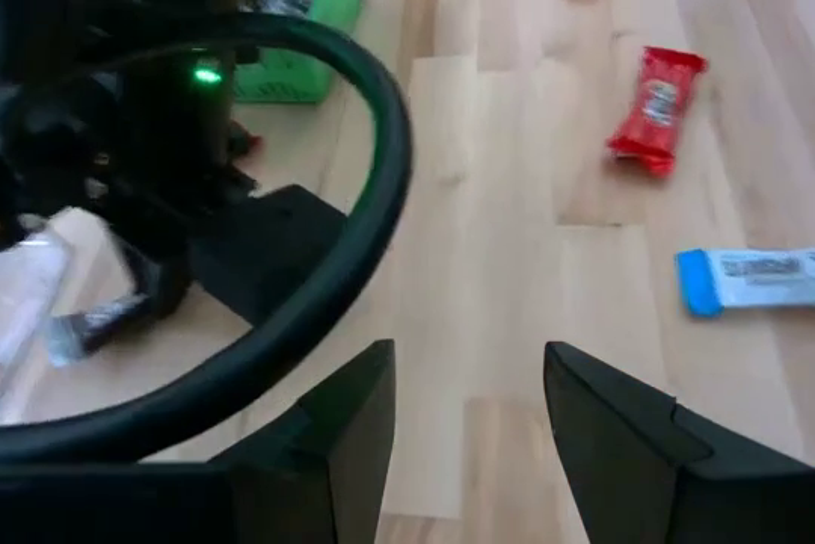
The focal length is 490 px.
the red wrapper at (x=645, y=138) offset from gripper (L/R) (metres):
right by 0.106
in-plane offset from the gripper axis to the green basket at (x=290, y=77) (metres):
left by 0.096; up by 0.068
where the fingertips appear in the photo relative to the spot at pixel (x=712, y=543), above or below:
above
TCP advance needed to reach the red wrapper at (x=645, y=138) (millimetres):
173
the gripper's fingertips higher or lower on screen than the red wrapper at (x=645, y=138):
lower
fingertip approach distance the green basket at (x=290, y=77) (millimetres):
230
